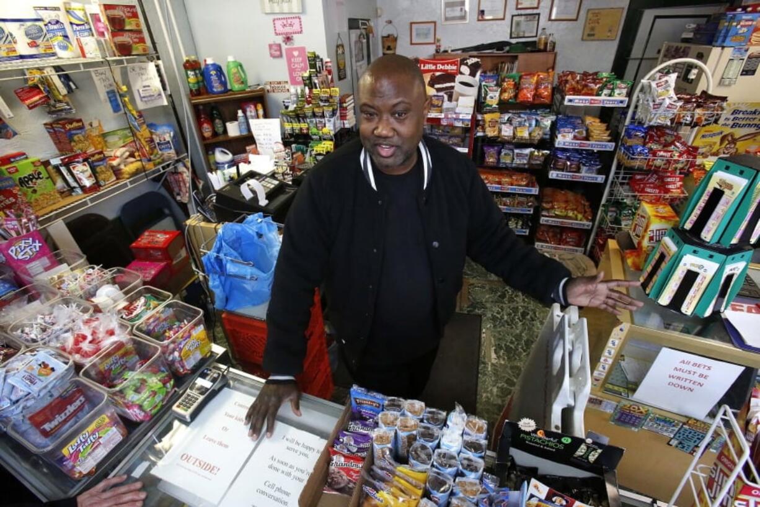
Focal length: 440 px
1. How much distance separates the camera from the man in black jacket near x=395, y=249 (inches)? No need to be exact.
Roughly 43 in.
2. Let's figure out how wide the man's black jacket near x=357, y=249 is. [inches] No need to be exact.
Roughly 23 in.
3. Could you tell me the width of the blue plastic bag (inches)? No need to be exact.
Roughly 10 in.
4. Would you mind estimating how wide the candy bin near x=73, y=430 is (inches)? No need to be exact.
Roughly 7 in.
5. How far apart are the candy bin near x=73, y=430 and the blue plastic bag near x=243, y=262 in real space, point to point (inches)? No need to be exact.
Roughly 30 in.
